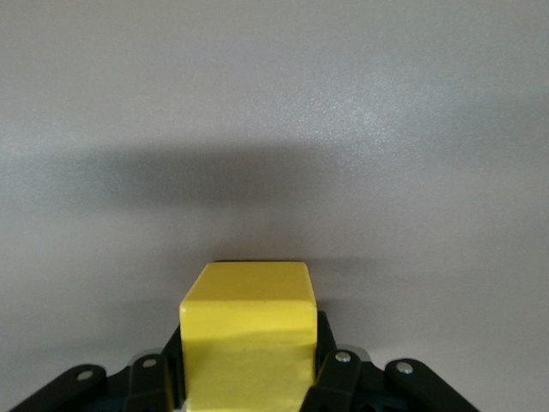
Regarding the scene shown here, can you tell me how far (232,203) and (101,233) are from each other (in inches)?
2.62

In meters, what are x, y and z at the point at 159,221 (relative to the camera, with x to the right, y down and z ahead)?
(-0.057, 0.007, 0.161)

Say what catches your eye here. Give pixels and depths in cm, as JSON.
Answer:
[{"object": "yellow block", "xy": [249, 335], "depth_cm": 12.2}]

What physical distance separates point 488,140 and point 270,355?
13.5 centimetres

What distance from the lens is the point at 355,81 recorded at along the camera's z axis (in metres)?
0.149

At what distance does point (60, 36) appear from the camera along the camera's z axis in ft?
0.483

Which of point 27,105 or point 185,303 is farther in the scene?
point 27,105

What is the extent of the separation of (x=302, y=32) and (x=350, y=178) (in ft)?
0.226

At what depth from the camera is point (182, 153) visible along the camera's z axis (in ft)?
0.509

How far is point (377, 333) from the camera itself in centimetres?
16.9

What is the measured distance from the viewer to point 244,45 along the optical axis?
14.7 cm

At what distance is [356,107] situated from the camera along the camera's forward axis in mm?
151

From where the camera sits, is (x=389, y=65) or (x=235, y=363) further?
(x=389, y=65)

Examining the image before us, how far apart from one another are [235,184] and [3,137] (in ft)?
0.367

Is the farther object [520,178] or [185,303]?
[520,178]

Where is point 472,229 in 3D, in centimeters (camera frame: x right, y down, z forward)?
(9.5, 1.1, 15.9)

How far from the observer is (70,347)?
0.173m

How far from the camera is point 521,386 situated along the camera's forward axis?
17.3cm
